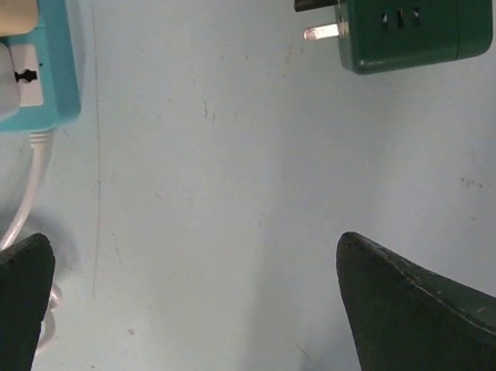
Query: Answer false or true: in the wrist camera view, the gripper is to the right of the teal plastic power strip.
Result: true
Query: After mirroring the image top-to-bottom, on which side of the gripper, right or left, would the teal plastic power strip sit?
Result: left
